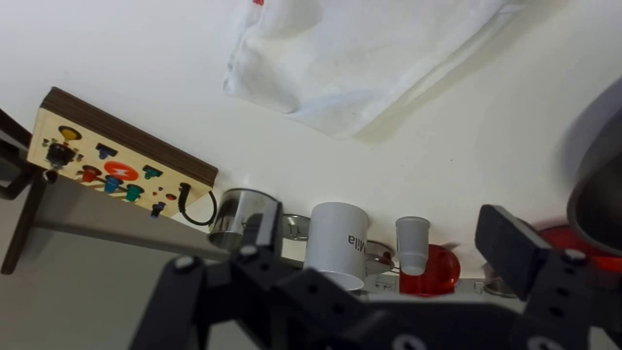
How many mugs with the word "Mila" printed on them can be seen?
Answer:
There is one mug with that word on it.
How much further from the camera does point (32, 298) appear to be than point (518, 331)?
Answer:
about 134.2cm
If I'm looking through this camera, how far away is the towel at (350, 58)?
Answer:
about 28.8cm
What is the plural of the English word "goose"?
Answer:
Geese
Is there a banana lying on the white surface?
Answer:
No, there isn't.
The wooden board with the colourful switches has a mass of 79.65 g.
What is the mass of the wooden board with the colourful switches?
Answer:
The wooden board with the colourful switches has a mass of 79.65 g.
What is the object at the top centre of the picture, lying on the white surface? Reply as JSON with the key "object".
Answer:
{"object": "white cloth"}
